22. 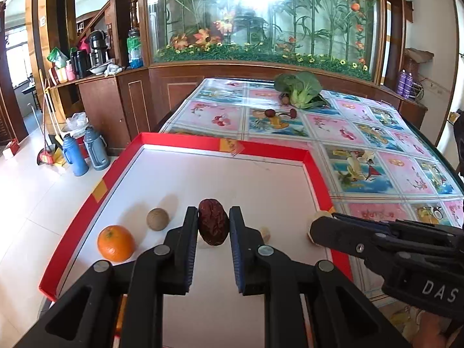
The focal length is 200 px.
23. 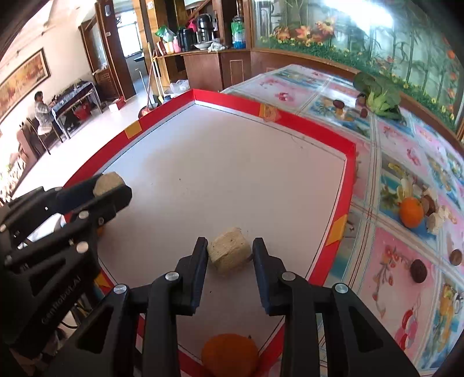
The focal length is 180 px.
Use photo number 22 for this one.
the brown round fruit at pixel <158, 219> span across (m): 0.023
